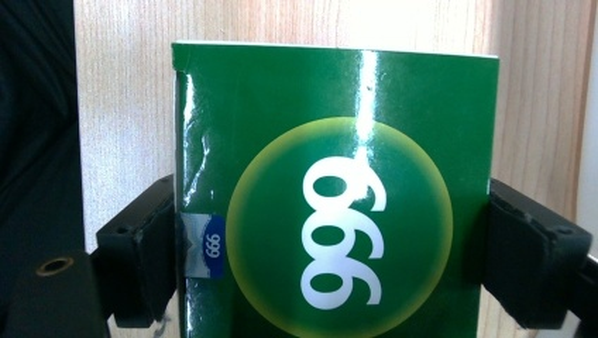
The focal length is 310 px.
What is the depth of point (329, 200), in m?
0.062
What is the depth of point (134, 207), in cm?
7.4
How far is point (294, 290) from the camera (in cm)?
6.5
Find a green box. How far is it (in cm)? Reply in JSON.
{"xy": [334, 137], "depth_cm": 6.1}
